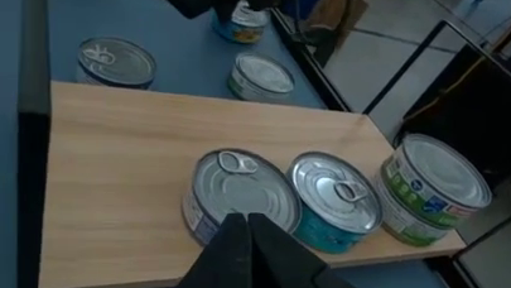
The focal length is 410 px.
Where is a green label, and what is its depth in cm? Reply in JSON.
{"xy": [408, 191], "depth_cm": 34.7}
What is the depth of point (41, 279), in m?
0.23
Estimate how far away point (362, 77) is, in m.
2.73
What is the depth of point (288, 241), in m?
0.09
